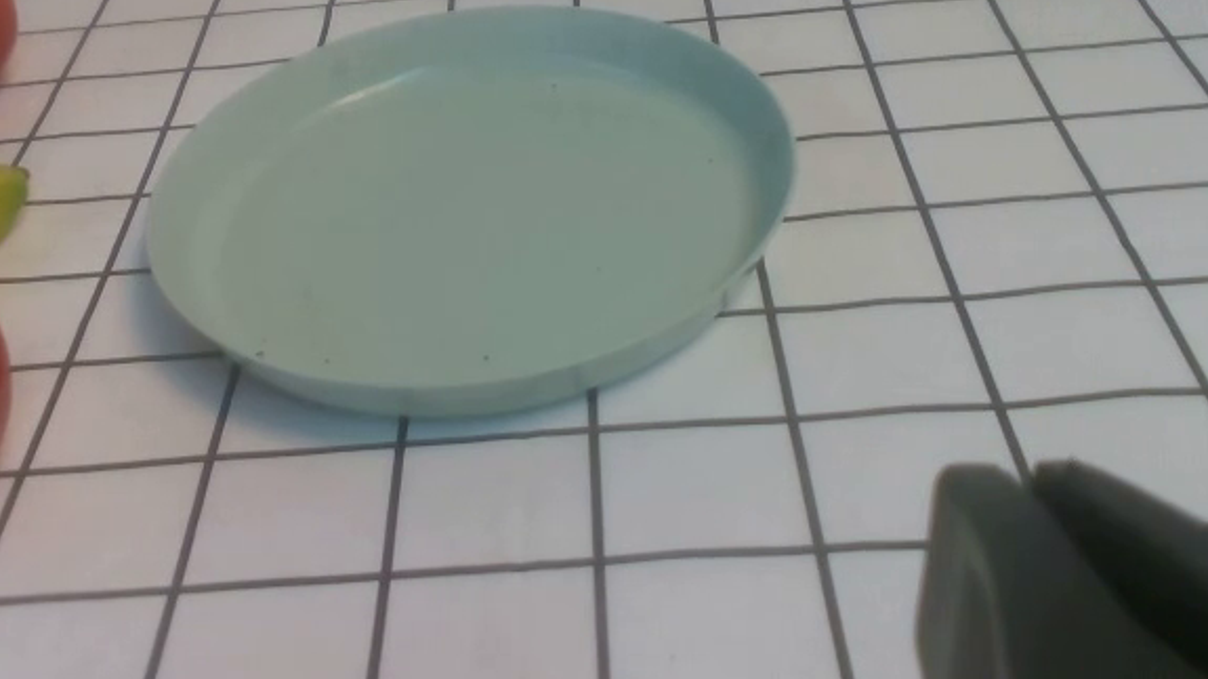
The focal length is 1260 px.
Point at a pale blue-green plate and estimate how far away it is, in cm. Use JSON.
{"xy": [477, 211], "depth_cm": 38.0}
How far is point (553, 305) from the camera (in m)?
0.34
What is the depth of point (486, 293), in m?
0.35
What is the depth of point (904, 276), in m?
0.35
